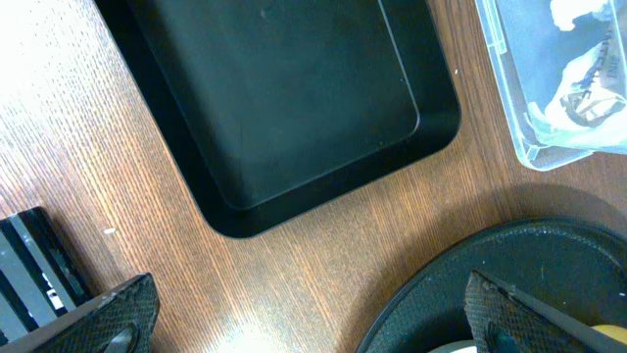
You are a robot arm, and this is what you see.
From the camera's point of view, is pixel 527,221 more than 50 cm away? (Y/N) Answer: N
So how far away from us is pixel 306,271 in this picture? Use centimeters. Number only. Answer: 26.1
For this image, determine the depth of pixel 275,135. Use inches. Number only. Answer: 9.4
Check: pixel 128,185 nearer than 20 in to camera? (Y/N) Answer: Y
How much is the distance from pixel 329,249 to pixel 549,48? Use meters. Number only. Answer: 0.235
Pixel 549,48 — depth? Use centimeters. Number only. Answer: 24.6
